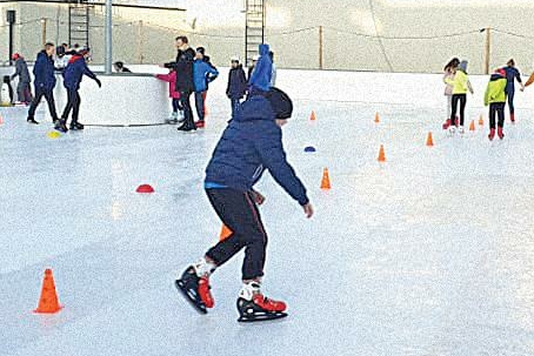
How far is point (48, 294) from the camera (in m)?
5.246
